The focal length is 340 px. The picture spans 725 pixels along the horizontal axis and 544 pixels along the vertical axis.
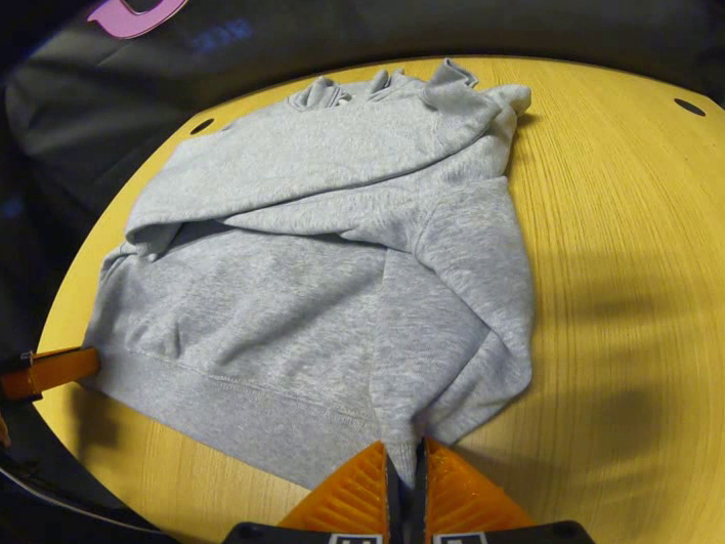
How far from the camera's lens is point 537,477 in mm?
114

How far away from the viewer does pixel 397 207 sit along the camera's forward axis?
0.656 feet

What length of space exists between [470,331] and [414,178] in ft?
0.408

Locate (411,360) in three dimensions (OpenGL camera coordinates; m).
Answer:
(0.023, -0.048, -0.150)

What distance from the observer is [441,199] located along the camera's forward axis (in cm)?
19.3

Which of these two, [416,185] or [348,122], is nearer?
[416,185]

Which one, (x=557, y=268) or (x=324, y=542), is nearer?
(x=324, y=542)

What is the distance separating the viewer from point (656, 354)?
0.125 meters

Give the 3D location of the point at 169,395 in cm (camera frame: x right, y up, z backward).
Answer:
(-14.0, -9.2, -18.7)

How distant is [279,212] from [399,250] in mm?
100

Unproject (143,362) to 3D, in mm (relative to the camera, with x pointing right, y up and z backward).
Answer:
(-176, -72, -208)

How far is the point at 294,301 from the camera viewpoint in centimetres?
19.3

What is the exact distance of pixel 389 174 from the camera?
22.3 centimetres

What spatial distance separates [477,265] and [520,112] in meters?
0.210

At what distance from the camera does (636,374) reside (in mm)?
124

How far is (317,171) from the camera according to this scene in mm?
251

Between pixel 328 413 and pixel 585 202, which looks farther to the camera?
pixel 585 202

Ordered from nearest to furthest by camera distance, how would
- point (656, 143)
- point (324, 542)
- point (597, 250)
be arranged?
point (324, 542)
point (597, 250)
point (656, 143)

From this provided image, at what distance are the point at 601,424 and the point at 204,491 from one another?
0.248 metres

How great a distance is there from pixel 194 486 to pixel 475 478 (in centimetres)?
19.0

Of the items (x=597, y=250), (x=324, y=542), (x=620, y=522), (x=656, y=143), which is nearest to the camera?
(x=324, y=542)

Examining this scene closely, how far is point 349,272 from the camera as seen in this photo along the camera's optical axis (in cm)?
19.8

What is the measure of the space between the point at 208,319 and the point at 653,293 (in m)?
0.298
